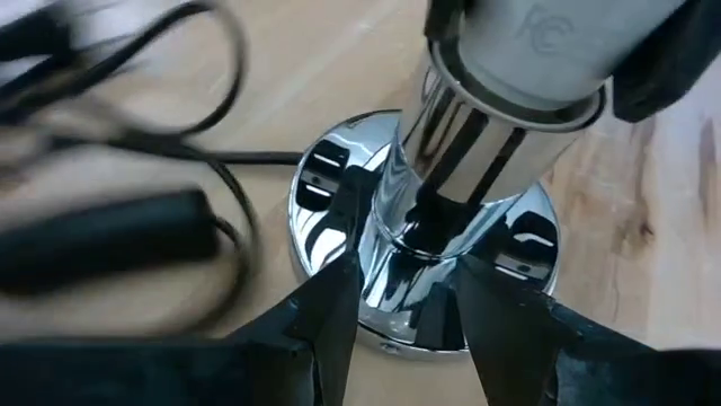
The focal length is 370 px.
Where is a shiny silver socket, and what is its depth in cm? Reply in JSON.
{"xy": [459, 153], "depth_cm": 8.0}
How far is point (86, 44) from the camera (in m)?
0.168
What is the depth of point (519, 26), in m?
0.060
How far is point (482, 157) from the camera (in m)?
0.078
